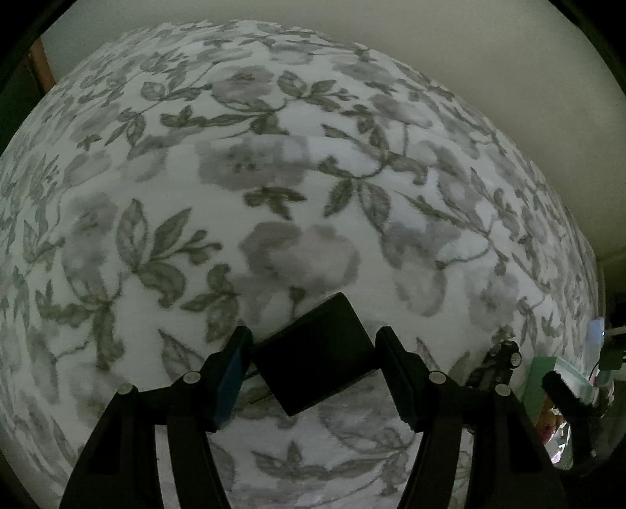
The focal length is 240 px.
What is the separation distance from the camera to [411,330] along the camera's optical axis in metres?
0.141

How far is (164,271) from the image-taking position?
0.123m

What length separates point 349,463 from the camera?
0.375 ft

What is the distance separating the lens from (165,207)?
0.430 ft

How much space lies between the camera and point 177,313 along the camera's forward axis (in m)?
0.120

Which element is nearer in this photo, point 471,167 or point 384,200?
point 384,200

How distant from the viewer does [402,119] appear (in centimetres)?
18.7

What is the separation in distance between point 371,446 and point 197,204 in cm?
18.9

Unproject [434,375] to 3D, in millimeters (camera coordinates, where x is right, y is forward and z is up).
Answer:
(44, 72, -38)

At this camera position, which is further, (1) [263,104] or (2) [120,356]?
(1) [263,104]

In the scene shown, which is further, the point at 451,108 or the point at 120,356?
the point at 451,108

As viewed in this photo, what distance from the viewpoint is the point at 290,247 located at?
0.459 ft

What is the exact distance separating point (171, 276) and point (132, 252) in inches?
1.36

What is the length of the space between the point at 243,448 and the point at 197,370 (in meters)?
0.054

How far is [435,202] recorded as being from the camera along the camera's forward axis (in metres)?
0.163

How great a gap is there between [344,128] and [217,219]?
12.3 centimetres

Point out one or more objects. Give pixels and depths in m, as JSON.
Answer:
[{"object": "flat black box", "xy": [317, 352], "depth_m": 0.099}, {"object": "toy car", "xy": [505, 356], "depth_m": 0.121}, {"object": "flowered blanket", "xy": [274, 176], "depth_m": 0.147}]

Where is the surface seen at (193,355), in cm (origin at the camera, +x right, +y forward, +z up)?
(-6.6, 11.6, -4.8)
